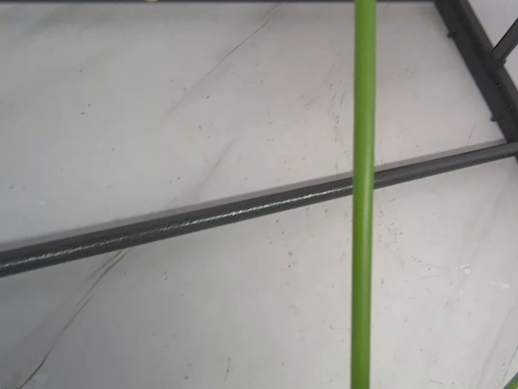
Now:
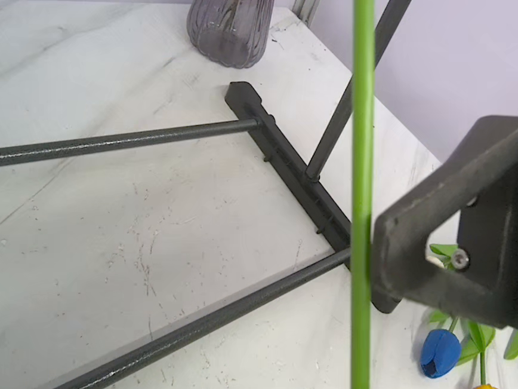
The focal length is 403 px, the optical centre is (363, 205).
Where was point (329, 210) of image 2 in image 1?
[510, 97]
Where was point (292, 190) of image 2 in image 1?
[472, 72]
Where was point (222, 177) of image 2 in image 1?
[406, 46]
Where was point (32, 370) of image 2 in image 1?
[251, 178]
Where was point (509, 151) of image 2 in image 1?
moved
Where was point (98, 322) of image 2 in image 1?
[298, 153]
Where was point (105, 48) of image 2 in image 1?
out of view
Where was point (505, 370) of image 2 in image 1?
out of view
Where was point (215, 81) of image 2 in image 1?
out of view
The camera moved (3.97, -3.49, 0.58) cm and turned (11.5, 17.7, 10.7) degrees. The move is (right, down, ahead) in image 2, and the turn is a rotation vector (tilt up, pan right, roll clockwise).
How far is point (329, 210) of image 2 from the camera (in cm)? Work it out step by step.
Same point in image 1: (510, 97)
Lens distortion: small, but non-square pixels can throw off triangulation
Estimated depth ≈ 43.5 cm
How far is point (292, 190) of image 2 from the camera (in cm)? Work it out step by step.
Same point in image 1: (472, 72)
Lens distortion: small, but non-square pixels can throw off triangulation
Estimated depth ≈ 45.4 cm
